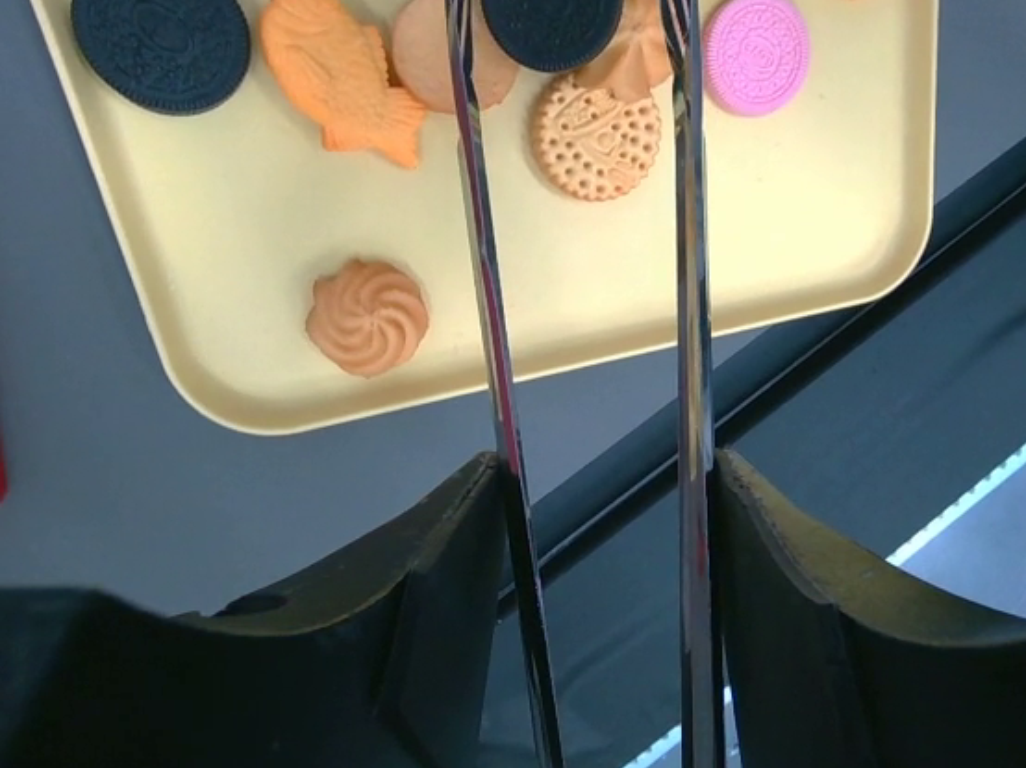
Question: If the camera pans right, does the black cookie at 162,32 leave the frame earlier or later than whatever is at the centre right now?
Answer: earlier

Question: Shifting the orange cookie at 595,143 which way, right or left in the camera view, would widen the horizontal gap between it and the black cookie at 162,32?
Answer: right

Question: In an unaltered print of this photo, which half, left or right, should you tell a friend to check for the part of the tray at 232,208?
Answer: left

